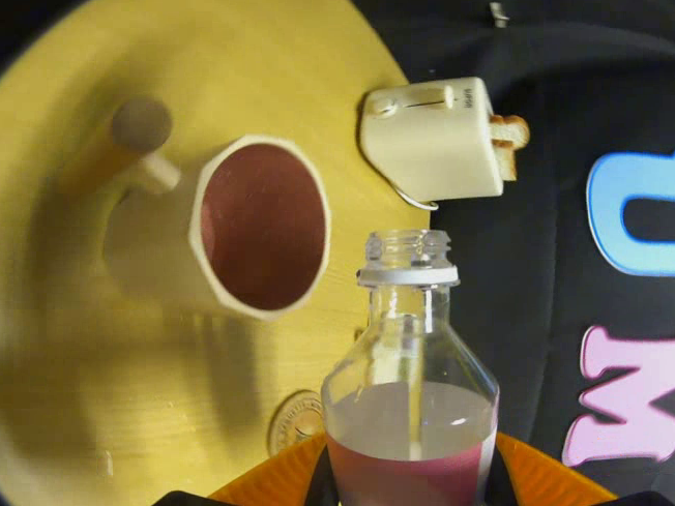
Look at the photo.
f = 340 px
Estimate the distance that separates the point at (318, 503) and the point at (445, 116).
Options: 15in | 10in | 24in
15in

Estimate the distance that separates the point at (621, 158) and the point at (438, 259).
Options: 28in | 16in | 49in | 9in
28in

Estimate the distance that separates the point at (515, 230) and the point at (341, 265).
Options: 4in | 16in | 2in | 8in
16in

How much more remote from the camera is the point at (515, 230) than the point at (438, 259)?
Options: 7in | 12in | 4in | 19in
19in

